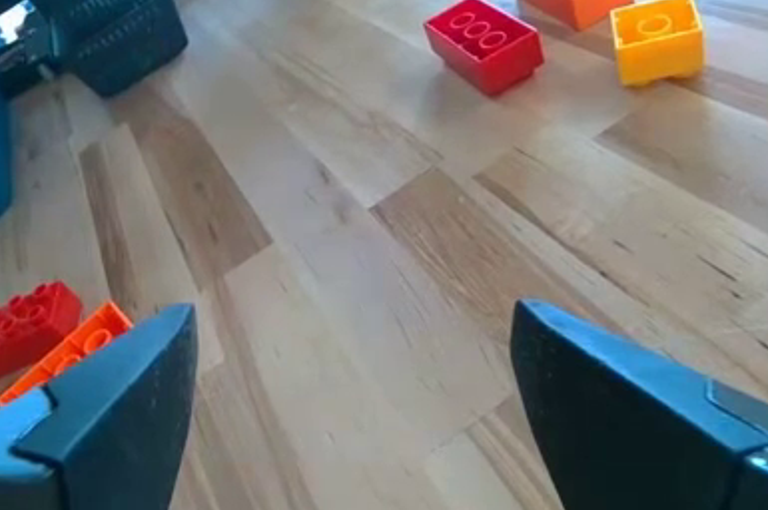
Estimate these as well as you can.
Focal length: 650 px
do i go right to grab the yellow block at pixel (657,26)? yep
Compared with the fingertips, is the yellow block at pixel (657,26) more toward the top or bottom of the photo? top
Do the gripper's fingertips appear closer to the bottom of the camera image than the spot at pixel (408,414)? nope
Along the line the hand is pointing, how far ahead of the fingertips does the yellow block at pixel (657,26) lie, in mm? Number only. 188
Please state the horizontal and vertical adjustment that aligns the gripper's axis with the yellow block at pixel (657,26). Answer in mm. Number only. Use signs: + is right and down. [141, -35]
